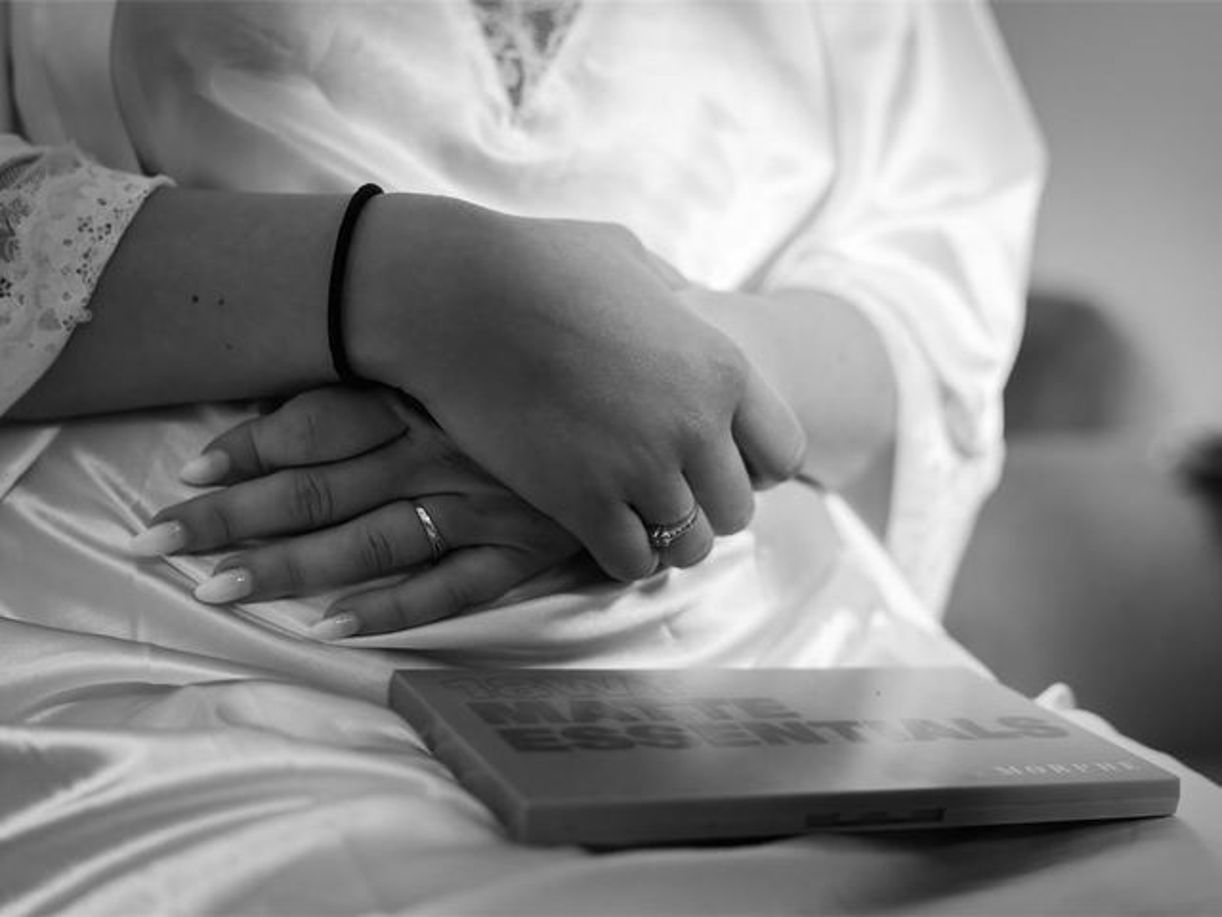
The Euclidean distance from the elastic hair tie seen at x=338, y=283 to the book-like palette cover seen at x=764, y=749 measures 18.3 cm.
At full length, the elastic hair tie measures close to 5.7 cm.
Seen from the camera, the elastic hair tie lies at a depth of 64.3 cm.
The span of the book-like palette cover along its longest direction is 21.7 cm.
